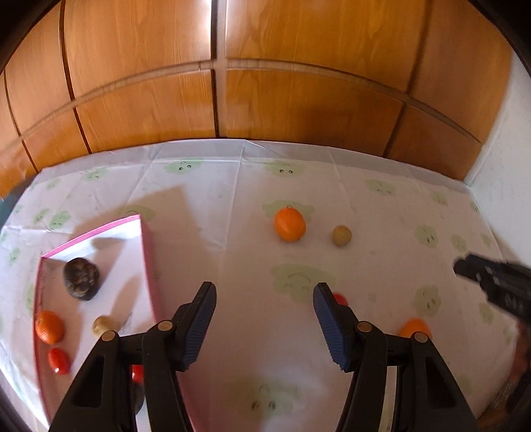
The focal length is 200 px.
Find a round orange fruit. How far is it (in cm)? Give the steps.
Position in the image: (290, 225)
Endpoints: (281, 208), (297, 240)
Size in the image = √((297 - 281)² + (240 - 208)²) = 36 px
Actual size ≈ 3.9 cm
Distance = focal length × actual size / size in the image = 200 × 3.9 / 36 = 21.7 cm
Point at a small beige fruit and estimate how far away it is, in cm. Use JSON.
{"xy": [341, 236], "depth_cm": 23.0}
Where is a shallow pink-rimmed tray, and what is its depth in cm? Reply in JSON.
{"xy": [118, 246], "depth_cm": 20.5}
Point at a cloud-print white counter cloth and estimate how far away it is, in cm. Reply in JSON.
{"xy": [209, 198], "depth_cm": 26.8}
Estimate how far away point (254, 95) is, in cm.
32.2
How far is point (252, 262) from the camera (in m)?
0.217
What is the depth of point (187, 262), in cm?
20.9
